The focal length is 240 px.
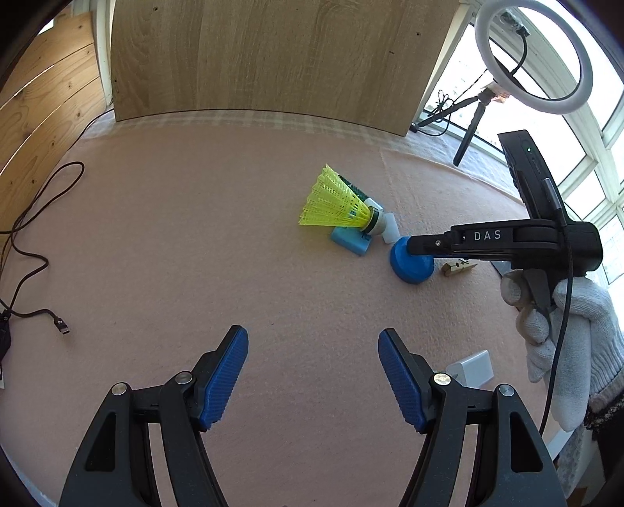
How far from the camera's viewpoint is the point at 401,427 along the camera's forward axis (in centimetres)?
17.3

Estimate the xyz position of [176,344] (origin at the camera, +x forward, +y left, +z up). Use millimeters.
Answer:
(170, 114, -66)

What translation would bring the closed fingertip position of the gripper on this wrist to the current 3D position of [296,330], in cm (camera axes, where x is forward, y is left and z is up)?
(6.9, 1.4, -2.1)

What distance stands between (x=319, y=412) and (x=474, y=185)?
0.494 m

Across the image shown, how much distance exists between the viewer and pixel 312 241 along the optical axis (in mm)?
246

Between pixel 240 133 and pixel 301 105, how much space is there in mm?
131

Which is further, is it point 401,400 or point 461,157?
point 461,157

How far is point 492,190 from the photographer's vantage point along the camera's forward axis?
422 millimetres

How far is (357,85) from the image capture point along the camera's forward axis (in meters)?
0.331

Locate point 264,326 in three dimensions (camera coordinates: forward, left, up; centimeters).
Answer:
(19.6, 4.1, -5.1)

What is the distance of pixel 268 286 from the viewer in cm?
21.3

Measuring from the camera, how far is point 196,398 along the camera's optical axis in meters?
0.064

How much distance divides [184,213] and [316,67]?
317mm

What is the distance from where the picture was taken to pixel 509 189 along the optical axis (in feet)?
1.560

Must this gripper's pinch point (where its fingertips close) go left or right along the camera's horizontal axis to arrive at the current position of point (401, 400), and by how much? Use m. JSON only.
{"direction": "right", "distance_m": 0.033}

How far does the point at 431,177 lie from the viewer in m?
0.362

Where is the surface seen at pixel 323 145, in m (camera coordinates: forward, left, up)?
(0.334, -0.014, 0.182)

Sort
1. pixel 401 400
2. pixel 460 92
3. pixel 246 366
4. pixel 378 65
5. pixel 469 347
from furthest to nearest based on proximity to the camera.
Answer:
pixel 460 92, pixel 378 65, pixel 469 347, pixel 246 366, pixel 401 400

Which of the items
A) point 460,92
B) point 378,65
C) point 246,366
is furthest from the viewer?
point 460,92

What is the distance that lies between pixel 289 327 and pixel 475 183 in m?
0.477

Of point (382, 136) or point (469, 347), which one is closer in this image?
point (469, 347)

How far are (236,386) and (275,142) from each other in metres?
0.311

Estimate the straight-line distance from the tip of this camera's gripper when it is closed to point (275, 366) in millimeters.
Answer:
76

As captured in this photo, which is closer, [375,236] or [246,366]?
[246,366]

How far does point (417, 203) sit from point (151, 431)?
40.9 cm

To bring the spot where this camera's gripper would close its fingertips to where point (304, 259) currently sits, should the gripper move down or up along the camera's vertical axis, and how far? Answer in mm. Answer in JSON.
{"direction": "up", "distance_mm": 40}

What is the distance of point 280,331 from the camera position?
197mm
